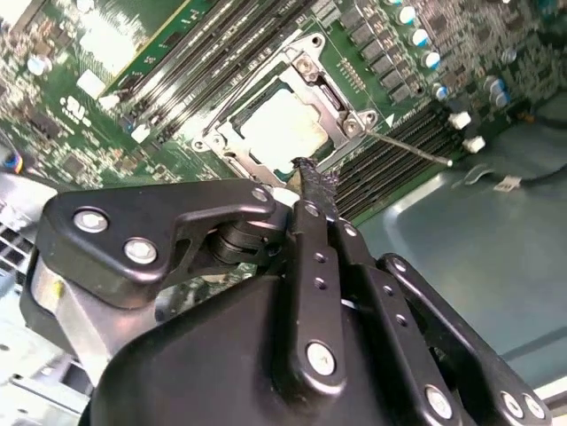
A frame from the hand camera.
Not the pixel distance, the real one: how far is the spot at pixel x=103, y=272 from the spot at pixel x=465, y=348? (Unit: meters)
0.089 meters

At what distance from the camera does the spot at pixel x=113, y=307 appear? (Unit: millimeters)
69 millimeters

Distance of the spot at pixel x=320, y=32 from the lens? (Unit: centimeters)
19.2 centimeters

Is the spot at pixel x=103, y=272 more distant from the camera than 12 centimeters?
Nope

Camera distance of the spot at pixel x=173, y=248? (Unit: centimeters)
7.6 centimeters

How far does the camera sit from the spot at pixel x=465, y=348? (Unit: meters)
0.092 meters

